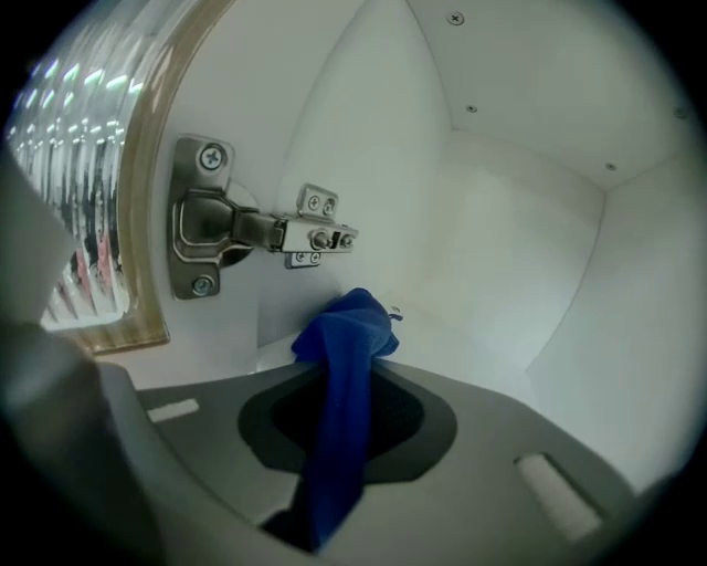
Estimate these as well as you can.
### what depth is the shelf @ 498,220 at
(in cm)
around 18.9 centimetres

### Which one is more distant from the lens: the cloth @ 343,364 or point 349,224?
point 349,224

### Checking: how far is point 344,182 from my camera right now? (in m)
around 0.102 metres

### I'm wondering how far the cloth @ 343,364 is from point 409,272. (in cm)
around 21.8 centimetres

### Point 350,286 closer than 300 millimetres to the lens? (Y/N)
Y

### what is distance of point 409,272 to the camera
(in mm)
around 275 millimetres

